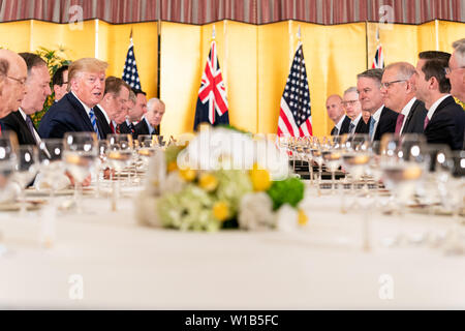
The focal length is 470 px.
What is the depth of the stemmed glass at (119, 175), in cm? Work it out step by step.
Opposite edges: (120, 134), (113, 211)
Physical span ~ 33.3 cm
Span in pixels = sqrt((120 - 113)**2 + (211 - 134)**2) = 77 px
Depth = focal length * physical span / span in pixels = 470 * 33.3 / 77 = 203.3 cm
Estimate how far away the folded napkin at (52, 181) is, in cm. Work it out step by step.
Opposite edges: (34, 182), (70, 181)
Physical span ~ 16.8 cm
Span in pixels = sqrt((70 - 34)**2 + (182 - 181)**2) = 36 px
Depth = focal length * physical span / span in pixels = 470 * 16.8 / 36 = 219.3 cm
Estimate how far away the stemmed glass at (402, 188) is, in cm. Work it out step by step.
Opposite edges: (403, 134), (403, 243)
Physical span ~ 29.4 cm
Span in pixels = 243 - 134 = 109 px
Depth = focal length * physical span / span in pixels = 470 * 29.4 / 109 = 126.8 cm
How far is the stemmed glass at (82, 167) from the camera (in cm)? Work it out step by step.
Opposite edges: (79, 132), (79, 211)
Physical span ~ 26.6 cm
Span in pixels = 211 - 132 = 79 px
Depth = focal length * physical span / span in pixels = 470 * 26.6 / 79 = 158.3 cm
